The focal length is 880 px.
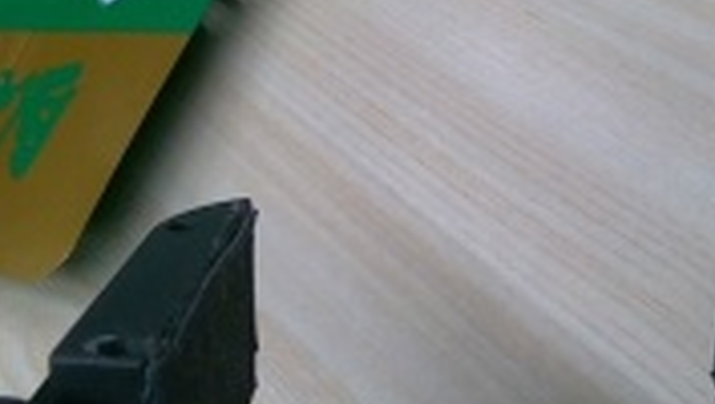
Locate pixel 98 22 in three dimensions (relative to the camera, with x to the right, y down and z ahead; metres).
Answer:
(-0.058, -0.041, 0.203)

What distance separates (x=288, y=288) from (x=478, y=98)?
51 millimetres

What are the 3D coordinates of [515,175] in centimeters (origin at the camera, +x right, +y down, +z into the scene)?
(2.9, -0.5, 15.9)

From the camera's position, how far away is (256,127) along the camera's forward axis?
18.5 centimetres

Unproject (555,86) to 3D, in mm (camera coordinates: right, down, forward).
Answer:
(38, -22, 164)

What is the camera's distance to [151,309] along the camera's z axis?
7.7 cm

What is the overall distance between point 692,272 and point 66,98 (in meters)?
0.134

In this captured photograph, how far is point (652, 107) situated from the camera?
0.155 m

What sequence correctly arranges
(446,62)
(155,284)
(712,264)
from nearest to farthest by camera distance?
(155,284) → (712,264) → (446,62)

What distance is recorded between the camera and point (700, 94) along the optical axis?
0.153 meters

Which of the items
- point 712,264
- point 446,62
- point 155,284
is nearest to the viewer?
point 155,284

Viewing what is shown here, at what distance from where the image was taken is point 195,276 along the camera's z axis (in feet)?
0.270

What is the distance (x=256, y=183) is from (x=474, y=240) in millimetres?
48

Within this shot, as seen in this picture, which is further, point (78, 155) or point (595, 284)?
point (78, 155)

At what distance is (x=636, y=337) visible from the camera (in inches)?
5.43

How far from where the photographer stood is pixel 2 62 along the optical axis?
211mm

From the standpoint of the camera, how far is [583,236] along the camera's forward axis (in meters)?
0.149

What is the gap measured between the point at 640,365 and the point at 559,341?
0.013 metres

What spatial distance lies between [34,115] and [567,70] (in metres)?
0.115

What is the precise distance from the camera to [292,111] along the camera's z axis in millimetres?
184

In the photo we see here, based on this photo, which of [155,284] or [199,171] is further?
[199,171]

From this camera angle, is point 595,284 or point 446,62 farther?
point 446,62
